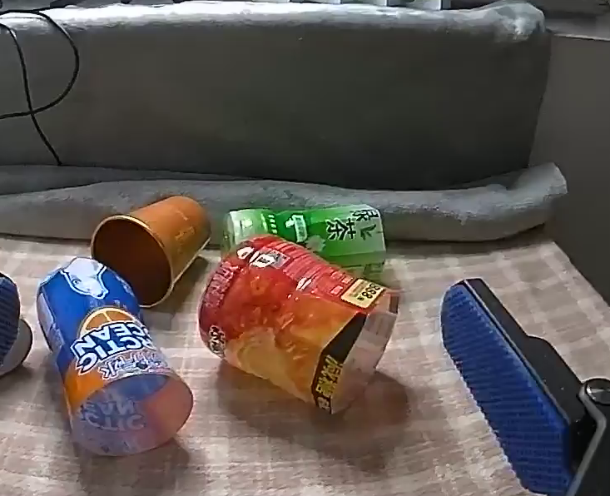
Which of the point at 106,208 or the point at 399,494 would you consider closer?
the point at 399,494

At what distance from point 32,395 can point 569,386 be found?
11.92 inches

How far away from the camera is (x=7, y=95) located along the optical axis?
1.352 ft

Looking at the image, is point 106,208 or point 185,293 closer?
point 185,293

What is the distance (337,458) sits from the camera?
0.889ft

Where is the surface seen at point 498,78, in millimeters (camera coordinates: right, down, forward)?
(193, -154, 456)

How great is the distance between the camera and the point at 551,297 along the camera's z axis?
394 millimetres

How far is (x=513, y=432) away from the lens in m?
0.086

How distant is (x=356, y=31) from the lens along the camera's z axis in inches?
16.63

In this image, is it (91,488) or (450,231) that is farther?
(450,231)

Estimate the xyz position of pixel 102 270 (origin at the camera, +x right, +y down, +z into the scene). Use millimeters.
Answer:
(-125, 18, 304)

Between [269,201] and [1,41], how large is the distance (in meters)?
0.293

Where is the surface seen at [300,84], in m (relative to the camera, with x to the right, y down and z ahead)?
(-0.002, -0.145, 0.441)

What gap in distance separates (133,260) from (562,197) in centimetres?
38.8

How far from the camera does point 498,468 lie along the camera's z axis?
10.20 inches

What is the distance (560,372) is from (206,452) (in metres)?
0.228

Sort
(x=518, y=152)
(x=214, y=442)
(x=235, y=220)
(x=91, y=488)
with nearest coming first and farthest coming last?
(x=91, y=488), (x=214, y=442), (x=235, y=220), (x=518, y=152)

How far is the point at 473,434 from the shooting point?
28.2cm

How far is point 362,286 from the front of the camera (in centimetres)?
28.3

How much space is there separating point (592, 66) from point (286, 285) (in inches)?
16.42

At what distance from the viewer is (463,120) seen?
0.476 m

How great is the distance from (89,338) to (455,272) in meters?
0.299

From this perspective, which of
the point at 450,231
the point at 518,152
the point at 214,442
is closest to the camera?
the point at 214,442
